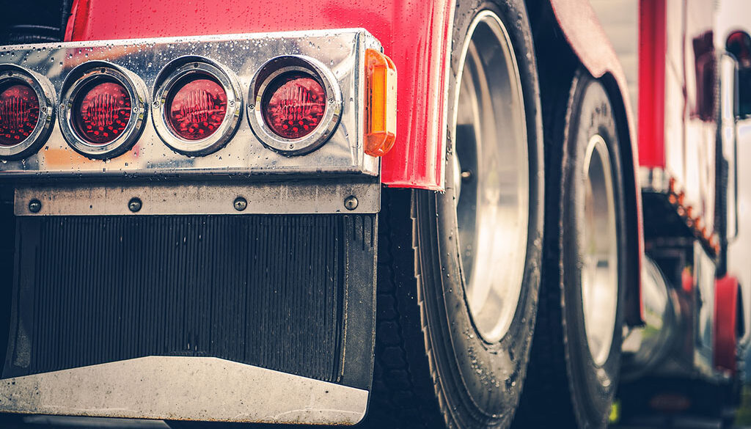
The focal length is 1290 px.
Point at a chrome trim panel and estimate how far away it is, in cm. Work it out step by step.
Location: (202, 198)
Endpoints: (13, 204), (380, 195)
Apparent size = √((380 - 13)² + (204 - 195)²) = 367 px
Real size ≈ 57.2 cm
Depth = focal length × real size / apparent size = 1290 × 57.2 / 367 = 201.1 cm
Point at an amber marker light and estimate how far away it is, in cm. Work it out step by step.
Location: (380, 103)
Endpoints: (379, 52), (380, 155)
Apparent size = √((380 - 379)² + (155 - 52)²) = 103 px
Real size ≈ 15.5 cm
Depth = focal length × real size / apparent size = 1290 × 15.5 / 103 = 194.1 cm
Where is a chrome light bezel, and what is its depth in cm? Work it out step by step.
Location: (328, 114)
Endpoints: (294, 55), (294, 155)
Apparent size = 155 - 55 = 100 px
Real size ≈ 14.9 cm
Depth = focal length × real size / apparent size = 1290 × 14.9 / 100 = 192.2 cm
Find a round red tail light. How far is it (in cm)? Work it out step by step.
Location: (294, 104)
Endpoints: (288, 155), (300, 56)
Apparent size = √((300 - 288)² + (155 - 56)²) = 100 px
Real size ≈ 14.9 cm
Depth = focal length × real size / apparent size = 1290 × 14.9 / 100 = 192.2 cm
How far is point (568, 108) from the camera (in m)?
2.99
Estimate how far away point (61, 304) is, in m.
2.06
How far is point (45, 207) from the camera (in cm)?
206.4
